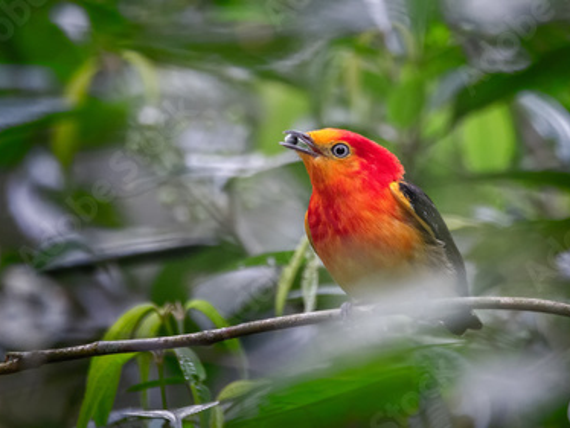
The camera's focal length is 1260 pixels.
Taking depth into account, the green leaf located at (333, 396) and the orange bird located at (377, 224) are 12.3 centimeters apart.
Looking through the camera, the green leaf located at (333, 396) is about 39.7 centimeters away.
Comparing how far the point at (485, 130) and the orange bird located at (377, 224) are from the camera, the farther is the point at (485, 130).
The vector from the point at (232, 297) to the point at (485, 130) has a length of 17.7 centimeters.
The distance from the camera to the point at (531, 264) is 52.9 centimeters.
